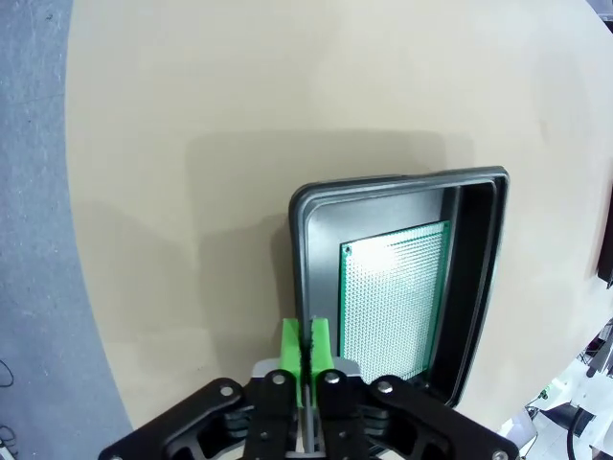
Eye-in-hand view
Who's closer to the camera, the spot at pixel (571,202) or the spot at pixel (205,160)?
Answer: spot at pixel (205,160)
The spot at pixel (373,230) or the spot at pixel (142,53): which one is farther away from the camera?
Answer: spot at pixel (373,230)
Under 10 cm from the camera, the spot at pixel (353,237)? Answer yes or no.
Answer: no
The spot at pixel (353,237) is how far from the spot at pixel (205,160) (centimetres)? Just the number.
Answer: 7.8
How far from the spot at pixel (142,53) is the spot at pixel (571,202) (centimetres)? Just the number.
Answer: 39.9
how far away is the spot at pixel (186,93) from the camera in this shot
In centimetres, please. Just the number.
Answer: 12.6
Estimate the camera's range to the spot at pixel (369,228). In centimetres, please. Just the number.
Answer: 16.7
